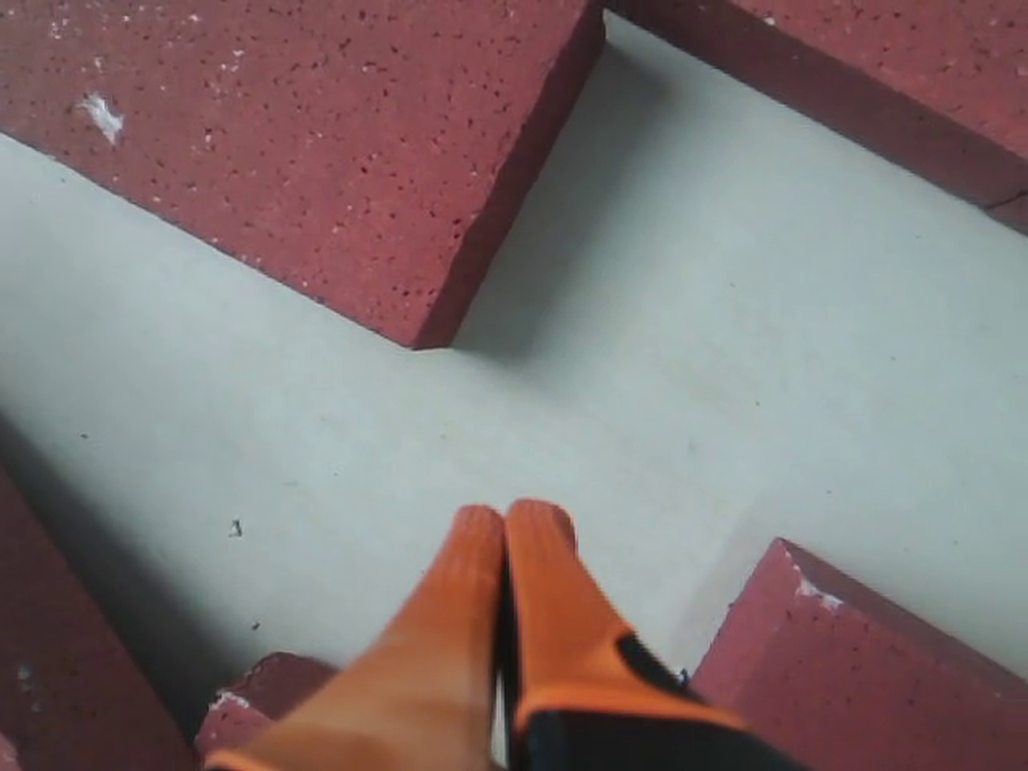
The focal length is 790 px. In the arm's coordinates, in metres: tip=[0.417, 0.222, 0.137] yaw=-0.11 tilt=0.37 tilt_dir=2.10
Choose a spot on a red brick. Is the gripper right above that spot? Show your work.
Red brick: pixel (922, 81)
Going straight down, the gripper lands at: (602, 418)
Offset right in the picture ≈ 0.083 m
Offset up in the picture ≈ 0.097 m
Picture right, in the arm's axes = (cos(yaw), sin(yaw)) = (cos(-0.11), sin(-0.11)) = (0.994, -0.110)
Picture up, in the arm's axes = (-sin(yaw), cos(yaw)) = (0.110, 0.994)
Move = offset right * picture right + offset up * picture up = 0.083 * (0.994, -0.110) + 0.097 * (0.110, 0.994) = (0.093, 0.087) m
Goal = tip + move = (0.417, 0.222) + (0.093, 0.087) = (0.510, 0.309) m
Distance to move = sqrt(0.093^2 + 0.087^2) = 0.127 m
Lined up (within 0.02 m)? 0.127 >= 0.02, so no
